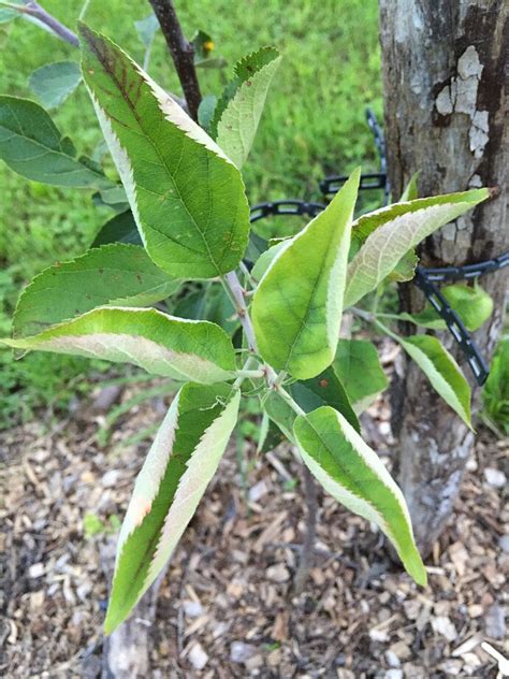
(1) distance from camera to the green stem near (374, 322)?
Solution: Maybe 42.0 centimetres.
(2) Taking depth into account, what's the distance between the green leaf near (166, 168) and the green stem near (374, 322)?
Solution: Roughly 16.4 centimetres.
(3) How far is the green leaf near (166, 168) from where the picture was taken?
Solution: The camera is 28.3 centimetres from the green leaf near (166, 168).
(4) Which is bigger, really: the leaf underside near (169, 489) or the green stem near (374, 322)?
Solution: I'd go with the leaf underside.
(5) How far off is the leaf underside near (169, 489) from whoever took this picture?
Solution: I'd estimate 28.5 centimetres.
